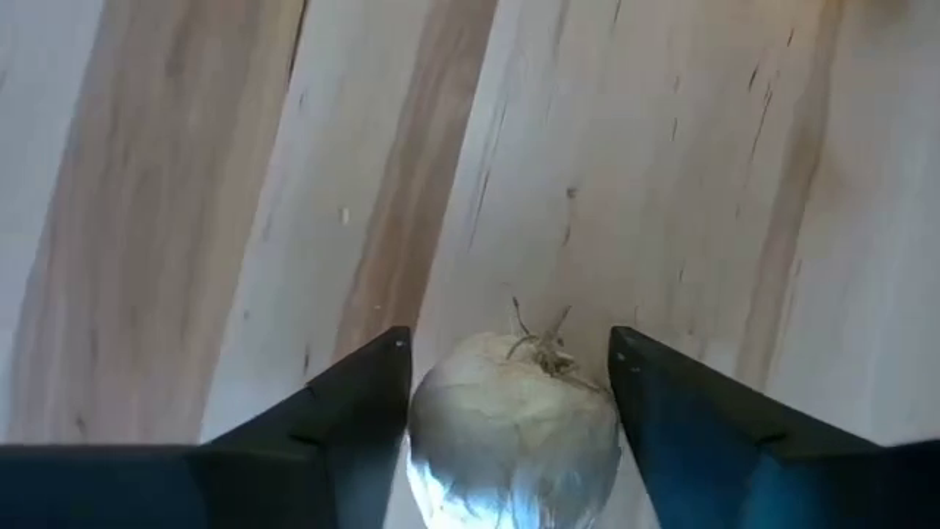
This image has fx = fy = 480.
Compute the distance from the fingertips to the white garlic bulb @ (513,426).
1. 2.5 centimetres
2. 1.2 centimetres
1
